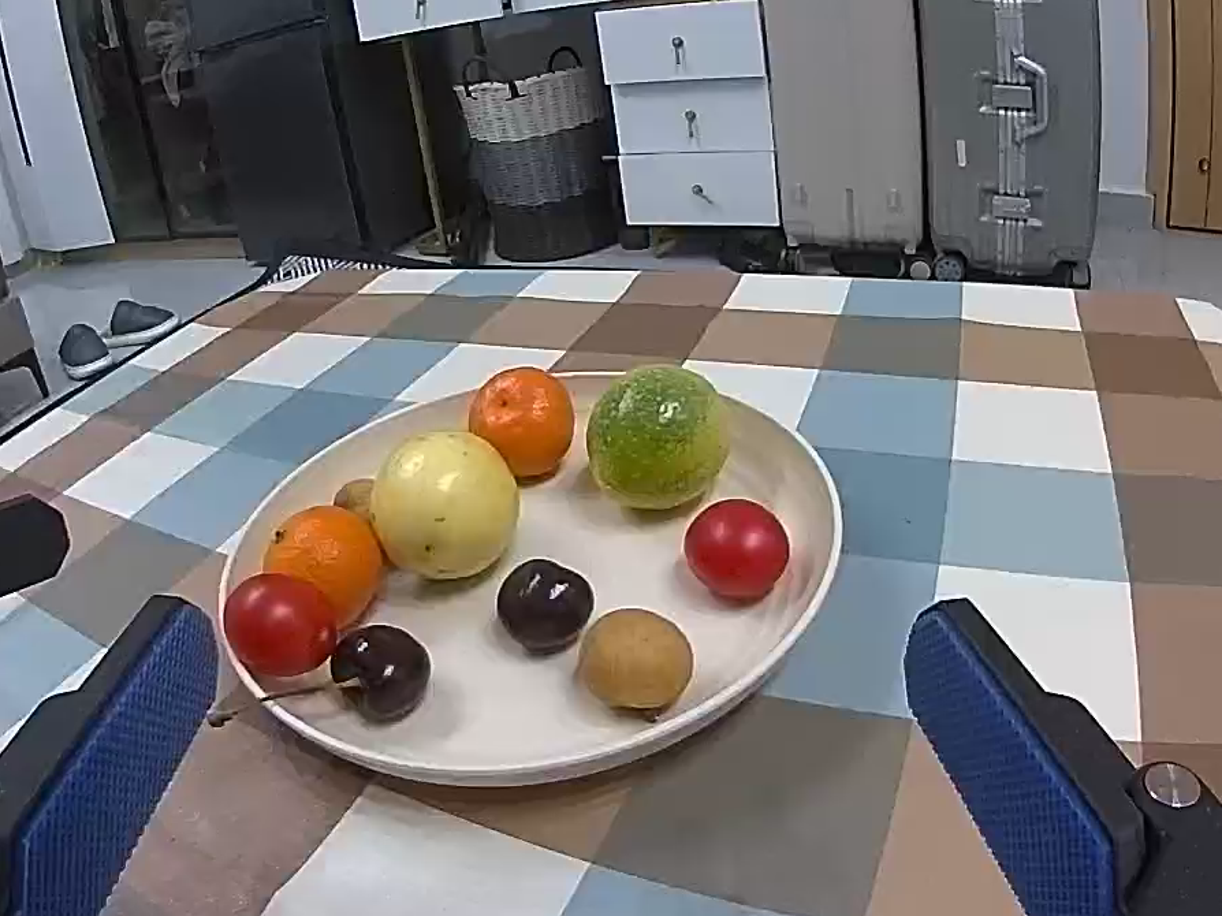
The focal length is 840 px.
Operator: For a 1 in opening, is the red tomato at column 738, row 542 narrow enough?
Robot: no
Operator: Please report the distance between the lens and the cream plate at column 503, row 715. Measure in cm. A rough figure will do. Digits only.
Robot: 26
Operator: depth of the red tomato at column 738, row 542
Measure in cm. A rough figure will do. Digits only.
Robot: 28
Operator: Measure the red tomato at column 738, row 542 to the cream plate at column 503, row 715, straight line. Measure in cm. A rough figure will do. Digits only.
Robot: 10
